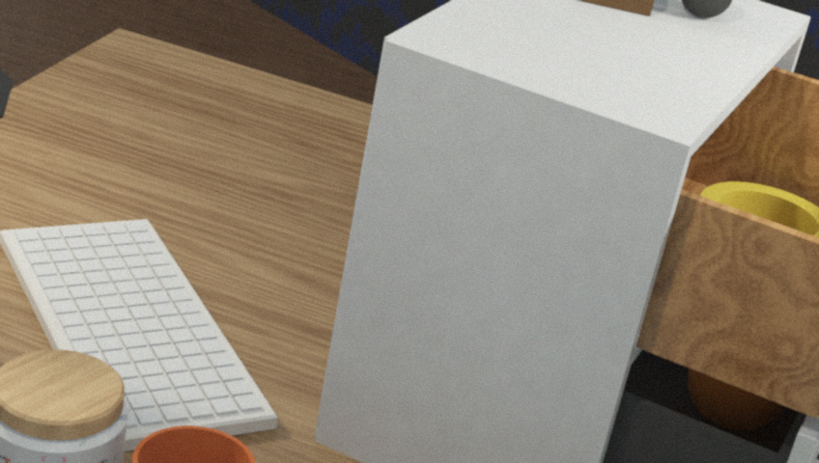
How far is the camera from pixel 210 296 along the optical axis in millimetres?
1278

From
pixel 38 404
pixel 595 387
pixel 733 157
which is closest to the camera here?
pixel 38 404

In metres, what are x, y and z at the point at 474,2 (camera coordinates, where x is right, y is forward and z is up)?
(0.046, 1.075, 0.161)

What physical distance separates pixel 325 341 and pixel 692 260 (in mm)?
385

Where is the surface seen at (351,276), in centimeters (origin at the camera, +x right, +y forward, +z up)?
(-4.0, 105.7, -3.1)

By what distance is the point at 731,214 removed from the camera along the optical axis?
0.937 m

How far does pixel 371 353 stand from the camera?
1.074m

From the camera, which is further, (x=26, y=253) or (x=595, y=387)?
(x=26, y=253)

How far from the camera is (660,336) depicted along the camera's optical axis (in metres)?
0.989

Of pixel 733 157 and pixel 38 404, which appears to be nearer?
pixel 38 404

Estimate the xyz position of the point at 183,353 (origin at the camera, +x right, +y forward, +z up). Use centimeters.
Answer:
(-17.3, 116.6, -9.3)

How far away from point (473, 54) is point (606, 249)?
15.2 cm

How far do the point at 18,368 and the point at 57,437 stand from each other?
62 mm

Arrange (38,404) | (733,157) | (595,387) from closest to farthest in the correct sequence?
(38,404)
(595,387)
(733,157)

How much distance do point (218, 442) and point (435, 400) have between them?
0.165 meters

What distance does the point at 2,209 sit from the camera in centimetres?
134.5

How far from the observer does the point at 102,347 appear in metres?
1.154

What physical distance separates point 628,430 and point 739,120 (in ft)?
1.010

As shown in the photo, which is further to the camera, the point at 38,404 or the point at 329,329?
the point at 329,329

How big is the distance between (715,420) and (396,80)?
40.3cm

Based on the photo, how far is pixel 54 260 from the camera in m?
1.252

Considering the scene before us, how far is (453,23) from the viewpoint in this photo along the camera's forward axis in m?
1.029

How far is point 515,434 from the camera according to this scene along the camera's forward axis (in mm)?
1044
